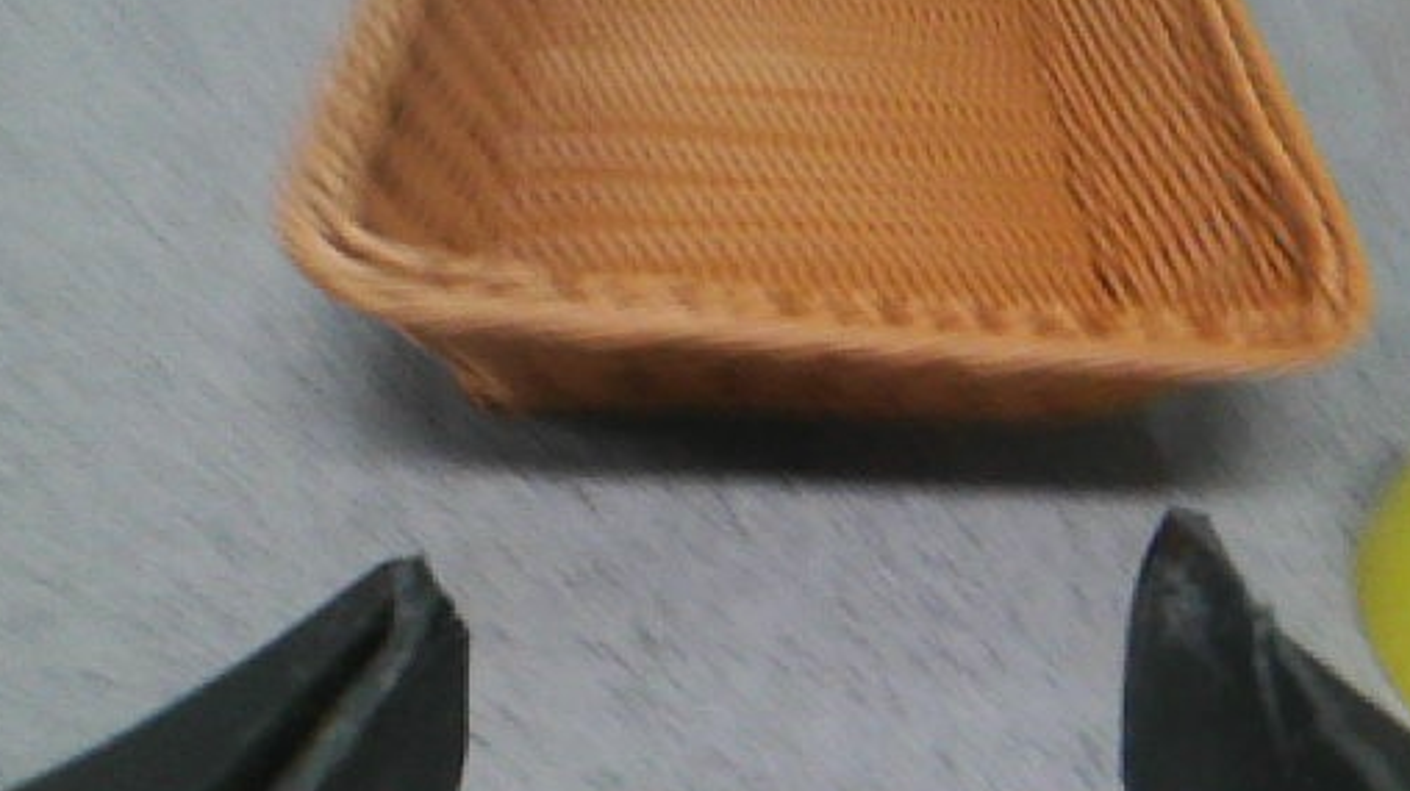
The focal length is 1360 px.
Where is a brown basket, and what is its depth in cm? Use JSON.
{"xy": [773, 81], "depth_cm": 43.7}
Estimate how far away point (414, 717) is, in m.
0.10
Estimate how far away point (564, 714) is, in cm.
28.2
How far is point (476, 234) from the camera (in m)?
0.36
